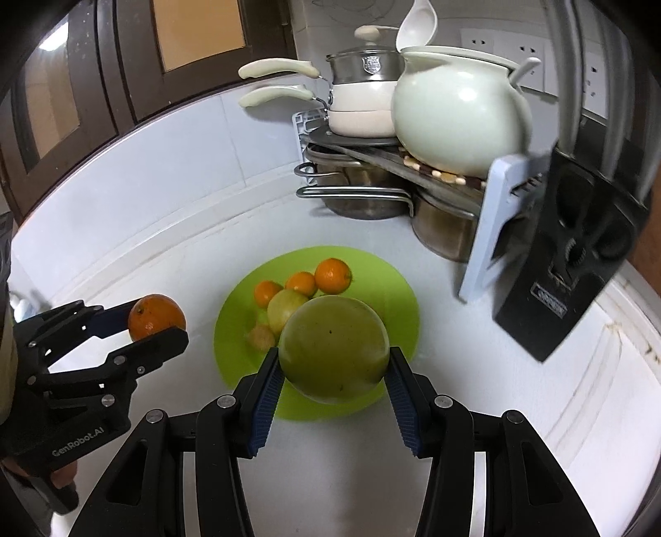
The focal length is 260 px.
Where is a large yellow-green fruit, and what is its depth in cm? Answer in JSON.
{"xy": [334, 345], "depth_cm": 9.3}
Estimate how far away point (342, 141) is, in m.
0.321
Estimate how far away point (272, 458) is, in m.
0.180
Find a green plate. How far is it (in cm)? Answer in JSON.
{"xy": [377, 284], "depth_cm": 29.0}
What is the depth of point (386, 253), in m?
0.345
